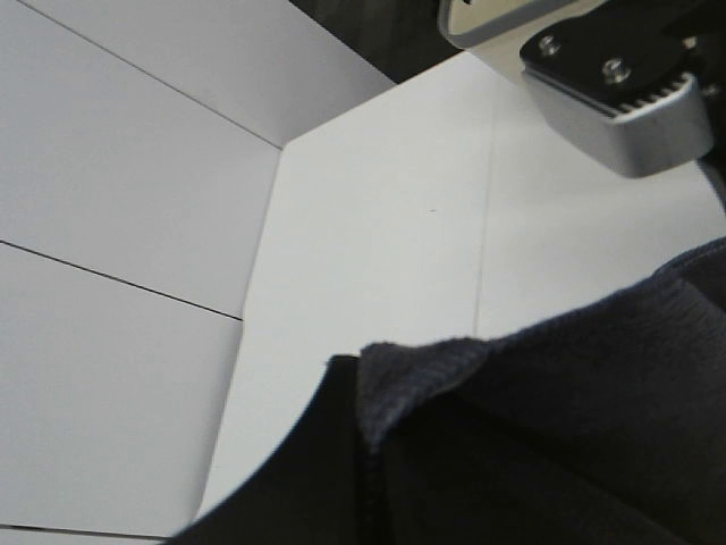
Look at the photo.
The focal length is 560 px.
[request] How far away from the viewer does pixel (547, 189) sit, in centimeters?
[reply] About 67.2 centimeters
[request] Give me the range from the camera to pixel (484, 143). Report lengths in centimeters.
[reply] About 78.1 centimeters
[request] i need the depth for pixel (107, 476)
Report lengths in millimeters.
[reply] About 938 millimeters
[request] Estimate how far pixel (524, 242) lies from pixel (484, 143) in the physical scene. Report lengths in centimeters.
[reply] About 17.9 centimeters
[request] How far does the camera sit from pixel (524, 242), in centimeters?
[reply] About 67.0 centimeters
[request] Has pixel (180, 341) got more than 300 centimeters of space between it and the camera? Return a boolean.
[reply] False
